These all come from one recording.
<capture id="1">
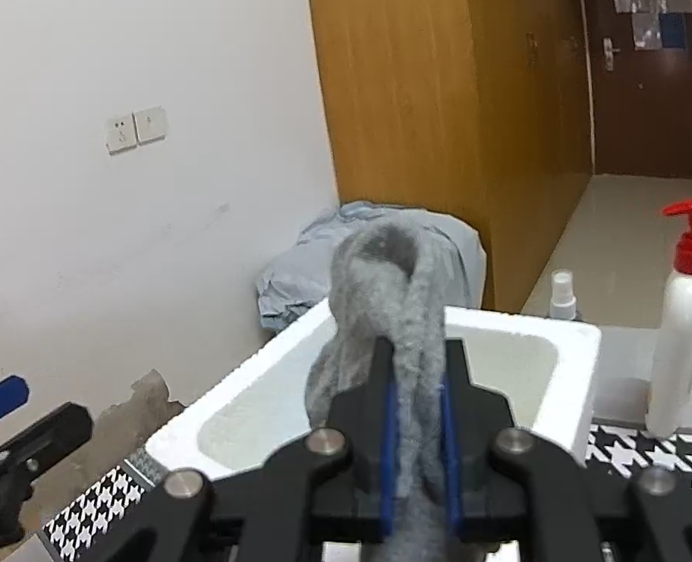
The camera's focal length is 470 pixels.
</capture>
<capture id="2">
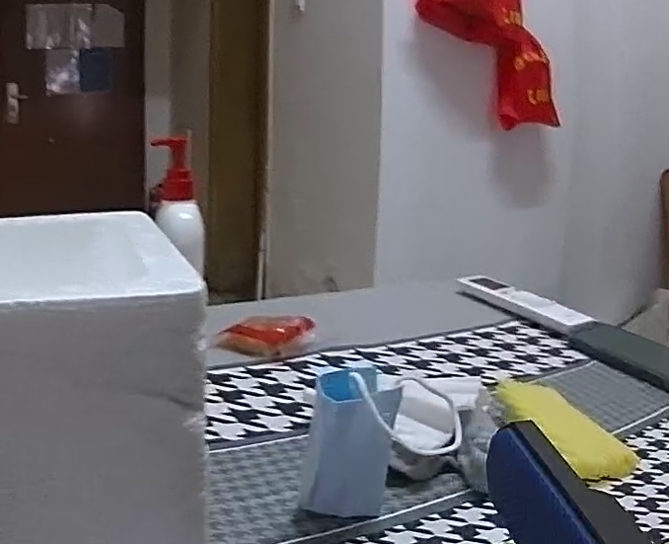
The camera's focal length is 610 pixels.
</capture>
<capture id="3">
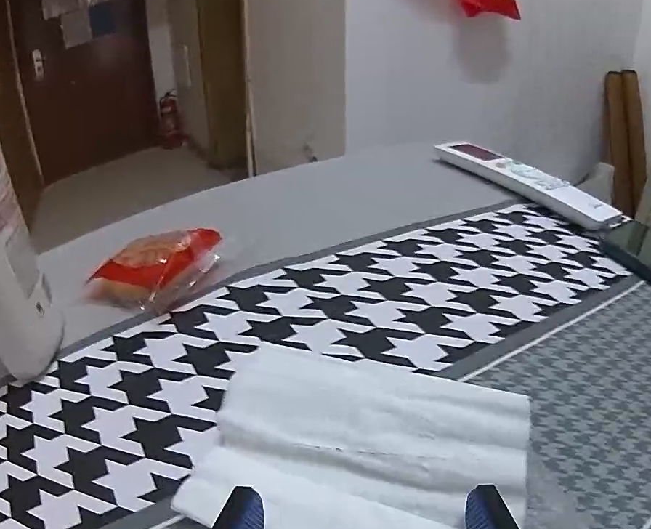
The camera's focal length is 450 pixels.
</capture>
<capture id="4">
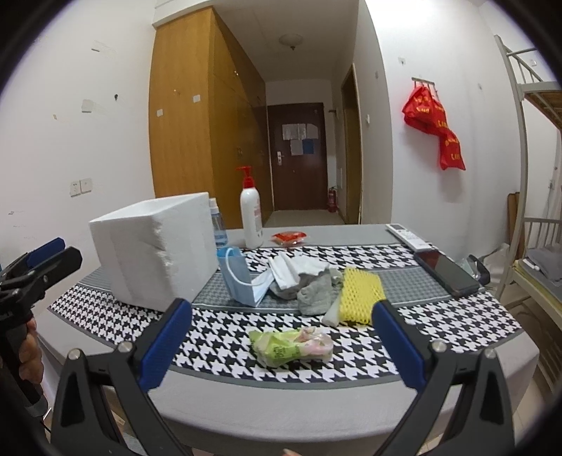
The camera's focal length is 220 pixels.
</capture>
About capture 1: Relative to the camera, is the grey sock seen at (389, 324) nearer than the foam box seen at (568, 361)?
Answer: yes
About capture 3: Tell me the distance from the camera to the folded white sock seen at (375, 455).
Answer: 13 cm
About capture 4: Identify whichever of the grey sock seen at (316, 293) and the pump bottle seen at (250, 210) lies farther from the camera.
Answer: the pump bottle
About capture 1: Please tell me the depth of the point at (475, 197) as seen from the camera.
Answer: 141 cm
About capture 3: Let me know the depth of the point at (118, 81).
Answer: 306 cm
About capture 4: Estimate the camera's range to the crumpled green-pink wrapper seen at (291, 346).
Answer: 19 cm
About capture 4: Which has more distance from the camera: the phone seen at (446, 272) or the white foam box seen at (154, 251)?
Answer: the phone
